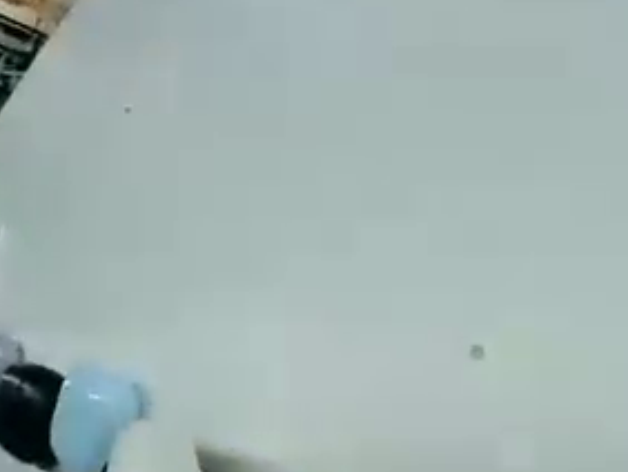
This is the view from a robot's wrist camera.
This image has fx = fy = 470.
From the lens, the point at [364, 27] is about 17.4cm away.
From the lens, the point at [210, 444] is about 14.2cm away.
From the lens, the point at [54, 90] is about 57.7cm away.
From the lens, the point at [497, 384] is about 9.7cm away.
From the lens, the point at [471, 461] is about 9.3cm away.
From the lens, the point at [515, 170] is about 11.5cm away.
